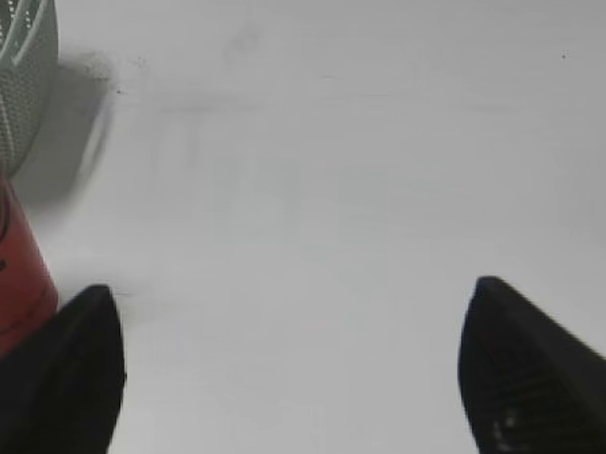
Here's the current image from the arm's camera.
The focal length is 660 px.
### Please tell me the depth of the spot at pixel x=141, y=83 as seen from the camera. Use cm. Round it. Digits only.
45

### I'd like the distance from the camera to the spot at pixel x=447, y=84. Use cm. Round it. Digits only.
46

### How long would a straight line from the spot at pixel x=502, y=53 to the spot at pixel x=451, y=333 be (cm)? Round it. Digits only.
25

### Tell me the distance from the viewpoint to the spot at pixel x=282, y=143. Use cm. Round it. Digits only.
42

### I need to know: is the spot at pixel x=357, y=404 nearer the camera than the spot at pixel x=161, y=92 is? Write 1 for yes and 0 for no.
1

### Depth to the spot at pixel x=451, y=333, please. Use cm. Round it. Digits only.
34

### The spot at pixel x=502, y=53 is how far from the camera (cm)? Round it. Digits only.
49

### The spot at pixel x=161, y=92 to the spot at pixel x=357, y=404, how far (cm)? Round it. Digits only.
25

